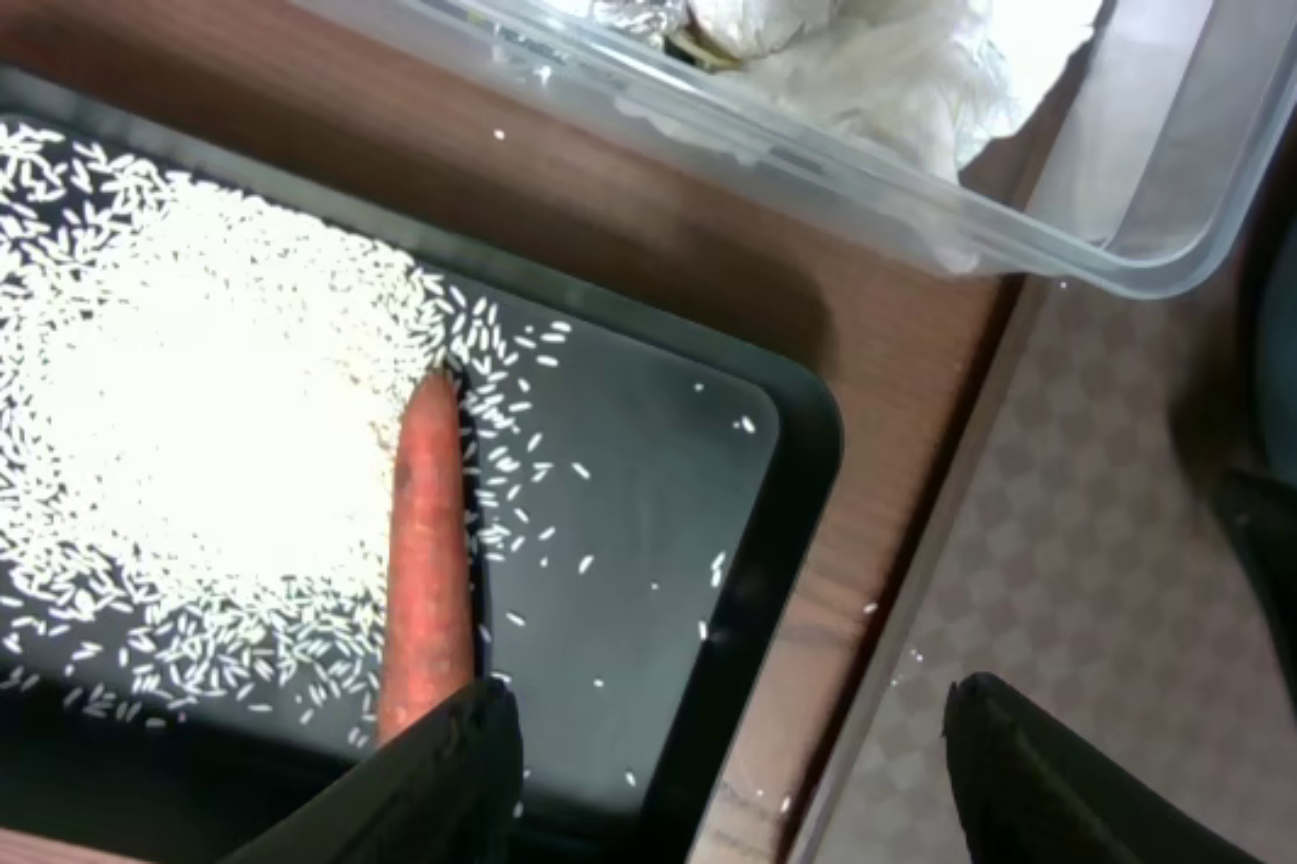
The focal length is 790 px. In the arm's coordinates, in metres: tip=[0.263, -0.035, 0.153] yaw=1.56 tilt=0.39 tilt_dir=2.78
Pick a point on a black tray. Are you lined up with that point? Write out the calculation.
Black tray: at (166, 799)
Going straight down, the gripper lands at: (650, 498)
Offset right in the image: about -0.146 m
Offset up in the image: about -0.091 m
Image right, in the arm's axes = (cos(yaw), sin(yaw)) = (cos(1.56), sin(1.56)) = (0.011, 1.000)
Image up, in the arm's axes = (-sin(yaw), cos(yaw)) = (-1.000, 0.011)
Move = offset right * image right + offset up * image up = -0.146 * (0.011, 1.000) + (-0.091) * (-1.000, 0.011) = (0.089, -0.147) m
Goal = tip + move = (0.263, -0.035) + (0.089, -0.147) = (0.352, -0.182) m
Distance to move = sqrt(0.089^2 + (-0.147)^2) = 0.172 m
Lined up (within 0.02 m)? 0.172 >= 0.02, so no
